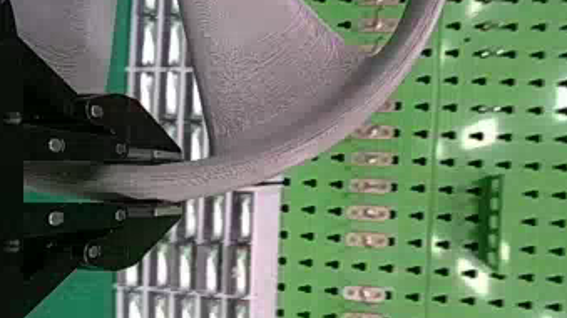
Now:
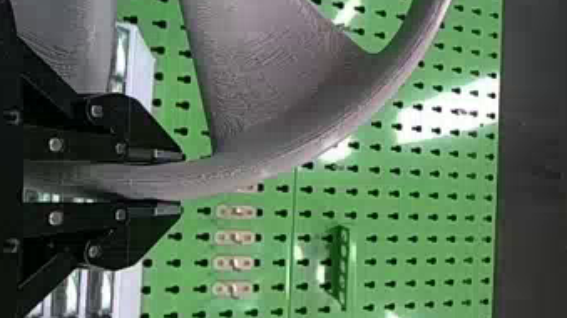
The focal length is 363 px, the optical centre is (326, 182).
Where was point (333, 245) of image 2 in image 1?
[481, 198]
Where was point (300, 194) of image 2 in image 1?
[441, 141]
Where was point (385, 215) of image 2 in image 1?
[550, 166]
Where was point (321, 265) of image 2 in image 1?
[466, 221]
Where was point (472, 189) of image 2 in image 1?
out of view
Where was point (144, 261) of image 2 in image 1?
[282, 207]
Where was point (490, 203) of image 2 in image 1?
out of view
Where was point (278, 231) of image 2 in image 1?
[416, 181]
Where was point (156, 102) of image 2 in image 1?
hidden
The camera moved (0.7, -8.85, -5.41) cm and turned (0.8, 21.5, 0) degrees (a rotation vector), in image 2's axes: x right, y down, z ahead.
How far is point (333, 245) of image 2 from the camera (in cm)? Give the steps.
In image 1: (481, 198)
Lens distortion: small
With the camera's turn undone = (481, 198) rotated by (-0.8, -21.5, 0) degrees = (336, 202)
Disparity in y = 202 - 245 = -43 px
Pixels from centre = 202 - 182 = 20 px
Depth = (focal length * move down - pixels from centre * move ahead) / disparity = (363 * (-8.85) - 20 * (-5.41)) / (-43) = (-3212.55 - (-108.2)) / (-43) = -3104.35 / (-43) = 72.2 cm
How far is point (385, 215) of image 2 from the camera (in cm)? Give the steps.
In image 1: (550, 166)
Lens distortion: small
With the camera's turn undone = (550, 166) rotated by (-0.8, -21.5, 0) degrees = (391, 173)
Disparity in y = 173 - 215 = -42 px
Pixels from centre = 173 - 182 = -9 px
Depth = (focal length * move down - pixels from centre * move ahead) / disparity = (363 * (-8.85) - (-9) * (-5.41)) / (-42) = (-3212.55 - 48.69) / (-42) = -3261.24 / (-42) = 77.6 cm
